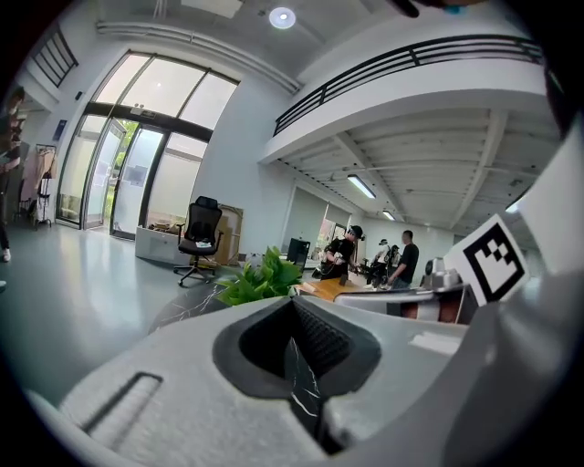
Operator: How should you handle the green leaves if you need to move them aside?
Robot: Gently, without crushing or tearing them
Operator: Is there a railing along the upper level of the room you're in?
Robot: Yes, a black railing runs along the upper level.
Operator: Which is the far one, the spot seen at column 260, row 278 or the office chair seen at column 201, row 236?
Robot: The office chair
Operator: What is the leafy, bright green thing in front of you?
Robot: A plant
